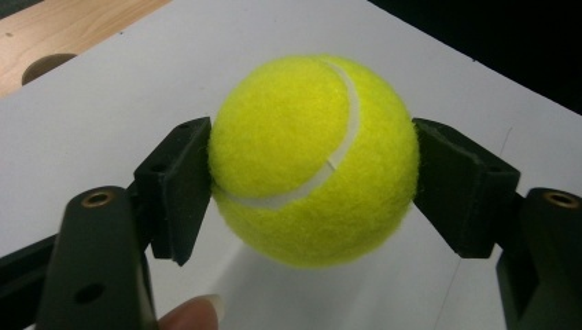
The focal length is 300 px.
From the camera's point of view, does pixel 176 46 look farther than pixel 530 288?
Yes

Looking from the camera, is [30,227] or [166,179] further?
[30,227]

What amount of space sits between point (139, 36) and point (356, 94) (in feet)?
0.78

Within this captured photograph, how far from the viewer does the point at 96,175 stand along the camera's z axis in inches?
7.04

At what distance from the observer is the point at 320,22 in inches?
11.08

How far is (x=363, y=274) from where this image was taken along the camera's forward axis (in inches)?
6.88

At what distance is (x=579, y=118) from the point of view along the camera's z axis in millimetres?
268

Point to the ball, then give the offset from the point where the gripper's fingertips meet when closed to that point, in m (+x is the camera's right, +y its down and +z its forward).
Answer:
(315, 160), offset (0.000, 0.004, -0.046)

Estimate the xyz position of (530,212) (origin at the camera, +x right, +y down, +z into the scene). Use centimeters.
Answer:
(5.3, 1.0, 6.5)

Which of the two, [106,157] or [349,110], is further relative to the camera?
[106,157]

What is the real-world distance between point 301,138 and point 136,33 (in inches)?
9.47

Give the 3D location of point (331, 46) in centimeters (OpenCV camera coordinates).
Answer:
(3.6, -10.7, 26.8)

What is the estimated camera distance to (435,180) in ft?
0.28

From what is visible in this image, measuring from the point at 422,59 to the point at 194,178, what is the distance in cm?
26.6

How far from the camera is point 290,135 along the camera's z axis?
0.06m

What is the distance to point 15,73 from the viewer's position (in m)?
0.23

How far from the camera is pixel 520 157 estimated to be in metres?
0.24

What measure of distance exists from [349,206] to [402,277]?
138mm
